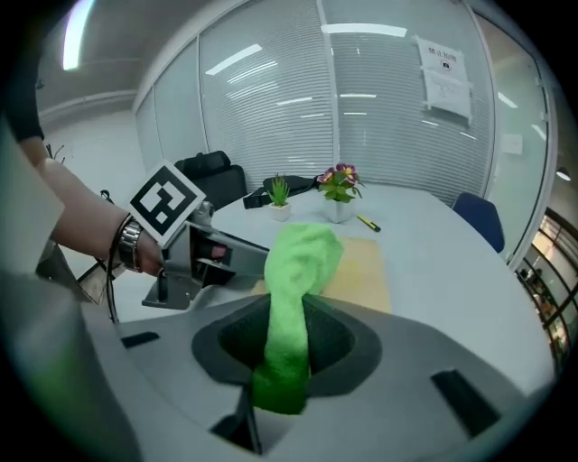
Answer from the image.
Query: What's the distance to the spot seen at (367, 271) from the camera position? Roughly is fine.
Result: approx. 0.15 metres
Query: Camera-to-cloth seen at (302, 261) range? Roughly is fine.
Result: approx. 0.11 metres
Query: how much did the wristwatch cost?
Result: can't tell from the photo
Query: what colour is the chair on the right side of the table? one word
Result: Blue
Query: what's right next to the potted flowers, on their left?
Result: A small spiky green plant in a white pot is just left of the flowers.
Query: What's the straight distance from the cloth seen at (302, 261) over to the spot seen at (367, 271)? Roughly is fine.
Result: approx. 0.10 metres
